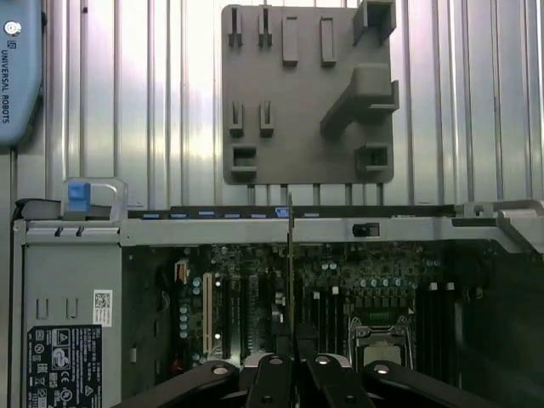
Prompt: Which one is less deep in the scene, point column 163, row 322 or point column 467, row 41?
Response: Point column 163, row 322

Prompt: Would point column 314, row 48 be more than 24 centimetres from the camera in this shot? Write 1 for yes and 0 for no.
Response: 1

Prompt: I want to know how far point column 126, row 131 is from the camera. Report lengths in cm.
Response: 40.0 centimetres

